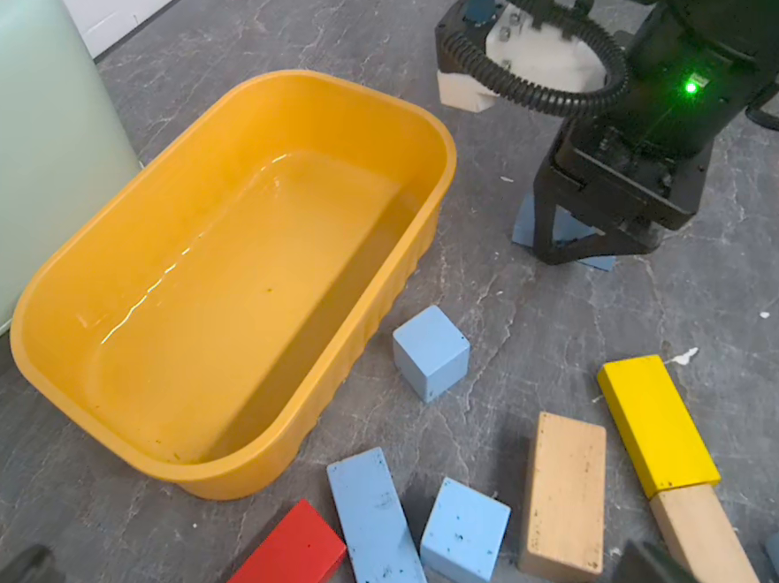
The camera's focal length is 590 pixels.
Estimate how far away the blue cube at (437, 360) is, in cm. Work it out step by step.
Actual size ≈ 3.8 cm
Edge pixels: (407, 322), (455, 382)
Size in pixels = √((455 − 407)² + (382 − 322)²) = 77 px
Distance = focal length × actual size ÷ size in pixels = 590 × 3.8 ÷ 77 = 29.1 cm
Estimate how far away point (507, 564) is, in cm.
26.8
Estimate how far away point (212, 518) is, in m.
0.293
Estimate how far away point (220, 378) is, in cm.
33.5
